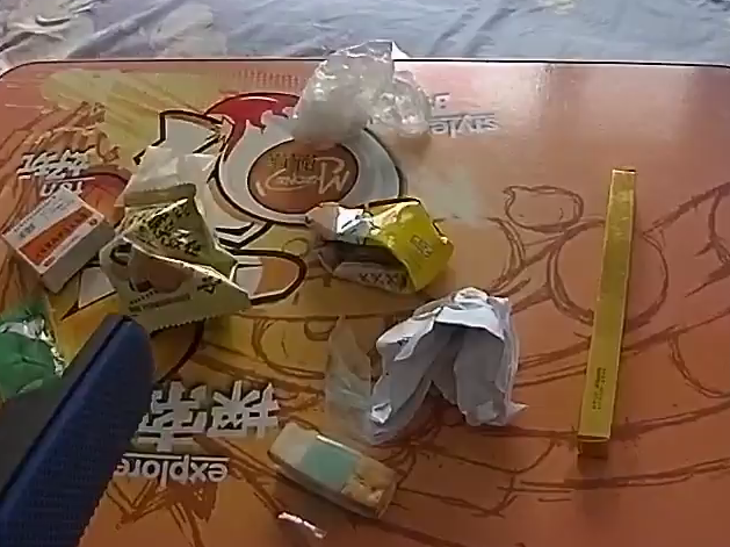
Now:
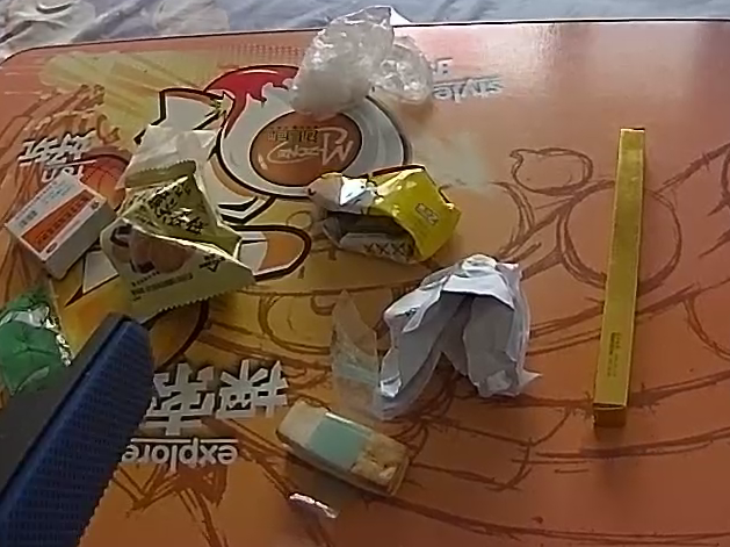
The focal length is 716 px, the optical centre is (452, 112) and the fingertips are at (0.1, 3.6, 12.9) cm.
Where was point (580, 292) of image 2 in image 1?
[568, 327]
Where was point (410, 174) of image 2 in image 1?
[405, 207]
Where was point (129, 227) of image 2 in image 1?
[128, 245]
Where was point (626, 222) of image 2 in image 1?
[614, 260]
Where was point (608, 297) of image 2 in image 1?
[595, 333]
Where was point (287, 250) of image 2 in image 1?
[282, 275]
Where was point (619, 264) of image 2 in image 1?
[607, 302]
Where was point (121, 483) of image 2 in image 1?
[112, 496]
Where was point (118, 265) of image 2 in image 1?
[116, 282]
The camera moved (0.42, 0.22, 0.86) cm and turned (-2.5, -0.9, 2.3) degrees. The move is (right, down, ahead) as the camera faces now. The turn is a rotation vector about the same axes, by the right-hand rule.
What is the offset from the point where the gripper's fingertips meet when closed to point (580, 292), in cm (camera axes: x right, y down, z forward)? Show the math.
Match in image 1: (568, 327)
Lens distortion: small
Corrected for the turn = (568, 327) rotated by (2.5, 0.9, -2.3) degrees = (586, 289)
Parallax in x = 586 - 580 = 6 px, too small to triangulate
Depth: about 30.9 cm
Right of the camera: about 5.7 cm
Down from the camera: about 8.0 cm
From the fingertips = (right, down, depth) - fingertips = (5.7, 8.0, 30.9) - (0.1, 3.6, 12.9) = (5.6, 4.4, 18.0) cm
Between the fingers? no
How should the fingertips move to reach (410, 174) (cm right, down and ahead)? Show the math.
Match in image 1: (405, 207)
Lens distortion: too large to triangulate
Depth: about 33.0 cm
Right of the camera = (x - centre x) * depth / focal length = (410 - 452) * 33.0 / 716 = -1.9 cm
Down from the camera = (y - centre y) * depth / focal length = (174 - 112) * 33.0 / 716 = 2.9 cm
From the fingertips = (right, down, depth) - fingertips = (-1.9, 2.9, 33.0) - (0.1, 3.6, 12.9) = (-2.0, -0.7, 20.1) cm
Between the fingers? no
